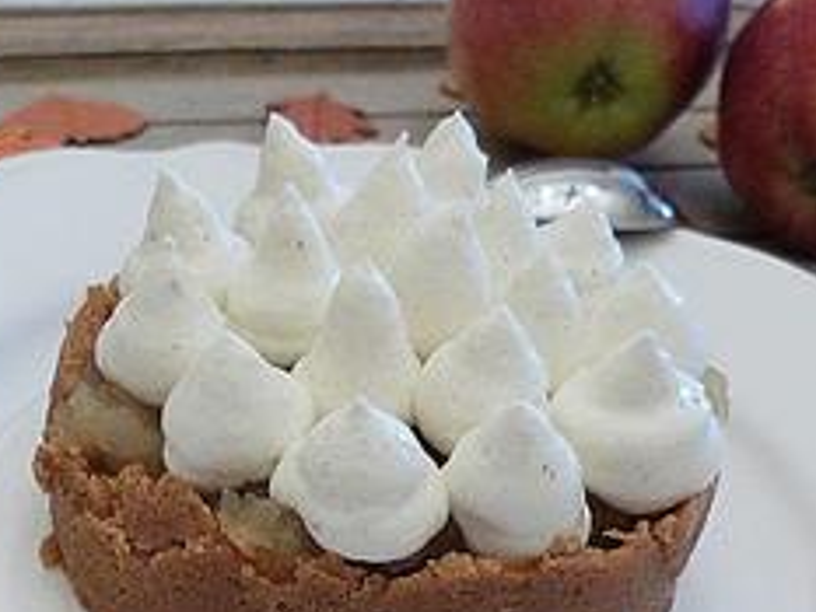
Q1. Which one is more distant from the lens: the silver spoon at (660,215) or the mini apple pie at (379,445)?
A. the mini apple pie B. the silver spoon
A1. B

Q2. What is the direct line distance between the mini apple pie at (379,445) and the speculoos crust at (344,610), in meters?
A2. 0.026m

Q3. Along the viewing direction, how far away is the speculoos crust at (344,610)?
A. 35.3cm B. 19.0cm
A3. A

